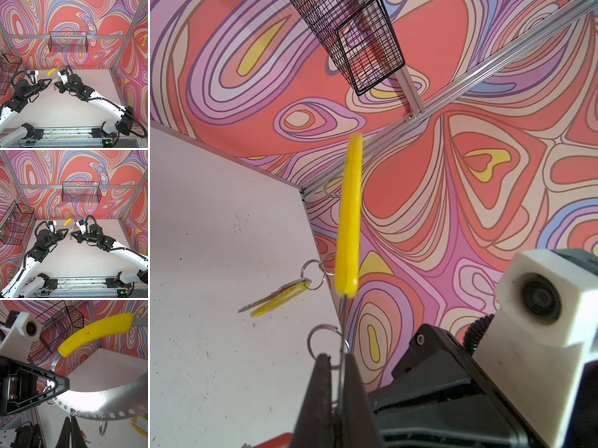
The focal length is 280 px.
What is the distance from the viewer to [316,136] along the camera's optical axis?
0.795m

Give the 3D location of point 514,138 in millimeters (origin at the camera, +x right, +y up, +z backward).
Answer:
(351, 207, -775)

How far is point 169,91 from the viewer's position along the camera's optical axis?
19.25 inches

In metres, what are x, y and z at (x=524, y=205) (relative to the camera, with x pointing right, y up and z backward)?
(0.356, 0.043, -0.743)

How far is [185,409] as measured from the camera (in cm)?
35.9

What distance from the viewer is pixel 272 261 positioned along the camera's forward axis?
648 millimetres

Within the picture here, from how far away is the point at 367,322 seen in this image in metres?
0.850

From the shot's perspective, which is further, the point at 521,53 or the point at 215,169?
the point at 521,53

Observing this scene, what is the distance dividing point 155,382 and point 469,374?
15.70 inches

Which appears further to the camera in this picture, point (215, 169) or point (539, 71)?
point (539, 71)

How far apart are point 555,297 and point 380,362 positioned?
2.516 feet

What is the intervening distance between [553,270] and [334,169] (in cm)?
86.9

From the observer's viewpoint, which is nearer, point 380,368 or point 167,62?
point 167,62

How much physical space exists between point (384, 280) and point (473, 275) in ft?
0.785

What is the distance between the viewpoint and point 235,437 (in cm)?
40.9

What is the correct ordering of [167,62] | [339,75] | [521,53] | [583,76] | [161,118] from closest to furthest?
[167,62] → [161,118] → [339,75] → [583,76] → [521,53]

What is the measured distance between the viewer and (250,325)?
515 mm

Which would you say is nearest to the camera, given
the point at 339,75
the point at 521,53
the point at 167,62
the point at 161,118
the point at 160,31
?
the point at 160,31

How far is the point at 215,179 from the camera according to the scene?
1.933 ft

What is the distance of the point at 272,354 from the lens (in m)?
0.536

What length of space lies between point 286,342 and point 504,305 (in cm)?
53.4

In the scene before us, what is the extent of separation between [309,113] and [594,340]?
27.74 inches

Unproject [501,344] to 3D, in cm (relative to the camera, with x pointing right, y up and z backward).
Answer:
(6.8, -6.1, -16.8)
